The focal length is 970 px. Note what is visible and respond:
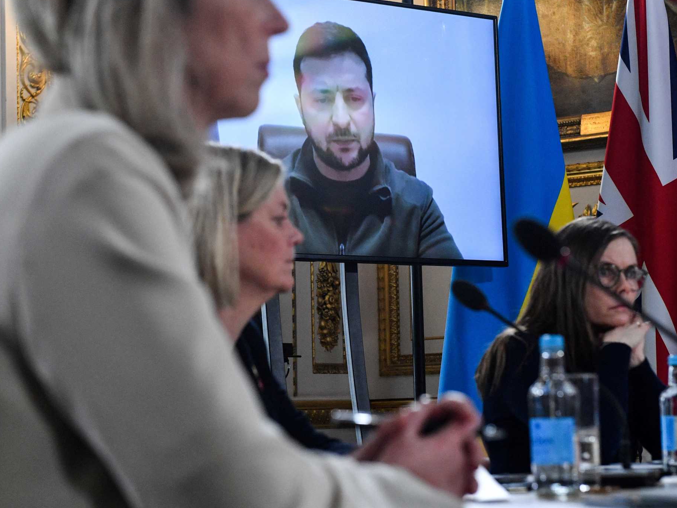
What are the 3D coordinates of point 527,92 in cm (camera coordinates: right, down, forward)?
(82, -70, 416)

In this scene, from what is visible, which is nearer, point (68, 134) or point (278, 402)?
point (68, 134)

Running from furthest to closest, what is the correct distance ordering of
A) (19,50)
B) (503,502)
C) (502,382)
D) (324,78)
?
(19,50)
(324,78)
(502,382)
(503,502)

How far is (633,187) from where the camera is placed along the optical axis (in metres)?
3.92

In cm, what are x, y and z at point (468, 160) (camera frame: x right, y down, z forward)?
(50, -36, 372)

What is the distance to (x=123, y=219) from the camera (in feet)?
2.45

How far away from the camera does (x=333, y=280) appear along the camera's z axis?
5.21 m

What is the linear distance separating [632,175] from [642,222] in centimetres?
20

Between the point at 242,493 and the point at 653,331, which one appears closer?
the point at 242,493

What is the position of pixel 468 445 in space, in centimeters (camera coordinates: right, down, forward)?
(14, 20, 104)

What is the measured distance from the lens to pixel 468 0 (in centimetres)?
519

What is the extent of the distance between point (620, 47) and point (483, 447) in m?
2.19

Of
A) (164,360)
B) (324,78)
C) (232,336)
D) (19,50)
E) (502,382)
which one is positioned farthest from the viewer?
(19,50)

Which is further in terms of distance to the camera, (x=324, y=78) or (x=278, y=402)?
(x=324, y=78)

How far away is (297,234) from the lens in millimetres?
2091

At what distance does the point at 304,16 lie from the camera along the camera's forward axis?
343cm

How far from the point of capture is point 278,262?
203 cm

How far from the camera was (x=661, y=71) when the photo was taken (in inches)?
156

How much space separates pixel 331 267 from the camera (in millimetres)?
5204

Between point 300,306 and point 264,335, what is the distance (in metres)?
1.54

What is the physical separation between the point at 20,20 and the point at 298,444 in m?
1.32

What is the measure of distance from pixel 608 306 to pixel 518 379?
0.45 m

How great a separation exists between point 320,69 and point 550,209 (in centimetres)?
120
